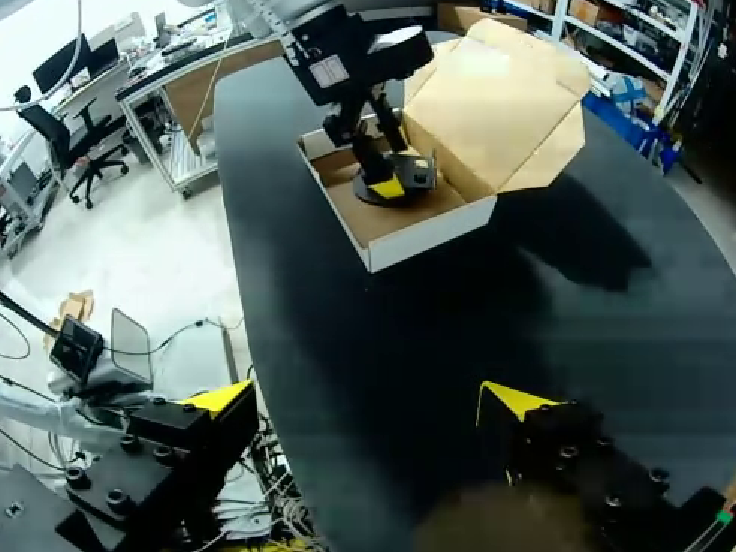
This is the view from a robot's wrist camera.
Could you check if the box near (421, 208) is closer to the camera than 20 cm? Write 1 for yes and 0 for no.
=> 0
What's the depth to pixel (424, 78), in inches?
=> It's about 14.0 in away.
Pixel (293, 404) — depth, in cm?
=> The camera is 24.0 cm from pixel (293, 404).
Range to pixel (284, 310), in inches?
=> It's roughly 11.2 in from the lens.
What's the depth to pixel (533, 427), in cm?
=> Estimated at 6.8 cm.
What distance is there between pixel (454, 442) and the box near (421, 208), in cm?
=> 23.8 cm
